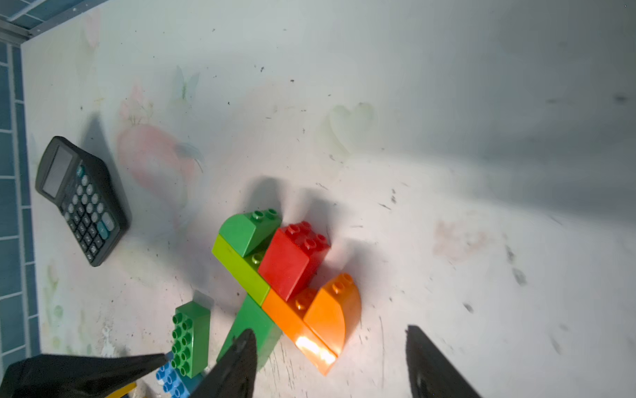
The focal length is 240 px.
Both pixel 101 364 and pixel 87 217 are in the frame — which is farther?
pixel 87 217

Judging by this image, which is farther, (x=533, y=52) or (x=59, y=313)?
(x=59, y=313)

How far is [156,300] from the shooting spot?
1.049 ft

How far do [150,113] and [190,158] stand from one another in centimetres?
9.4

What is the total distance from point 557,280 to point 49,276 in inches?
32.14

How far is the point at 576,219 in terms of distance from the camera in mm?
117

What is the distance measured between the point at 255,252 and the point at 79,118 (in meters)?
0.439

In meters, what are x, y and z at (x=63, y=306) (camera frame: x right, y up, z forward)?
(-0.518, -0.204, 0.491)

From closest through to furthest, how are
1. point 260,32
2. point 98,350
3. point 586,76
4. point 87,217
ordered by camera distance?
1. point 586,76
2. point 260,32
3. point 87,217
4. point 98,350

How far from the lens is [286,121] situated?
20.4 cm

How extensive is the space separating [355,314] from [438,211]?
8.7cm

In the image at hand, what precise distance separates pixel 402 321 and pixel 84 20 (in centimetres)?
57.4

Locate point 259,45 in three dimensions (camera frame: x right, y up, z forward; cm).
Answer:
(-5.1, 12.7, 21.4)

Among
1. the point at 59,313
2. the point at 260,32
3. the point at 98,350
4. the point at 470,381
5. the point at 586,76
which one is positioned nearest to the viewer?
the point at 586,76

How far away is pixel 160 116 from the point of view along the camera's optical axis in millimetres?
293

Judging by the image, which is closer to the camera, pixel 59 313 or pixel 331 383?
pixel 331 383

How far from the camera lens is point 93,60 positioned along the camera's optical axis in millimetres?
371

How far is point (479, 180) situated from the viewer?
13.7 centimetres

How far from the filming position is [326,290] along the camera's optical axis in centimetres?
15.1

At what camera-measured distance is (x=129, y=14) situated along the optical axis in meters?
0.316

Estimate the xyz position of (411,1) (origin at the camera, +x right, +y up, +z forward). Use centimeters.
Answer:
(6.1, 11.8, 15.2)

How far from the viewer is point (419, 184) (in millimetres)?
153

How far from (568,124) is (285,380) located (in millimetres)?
267
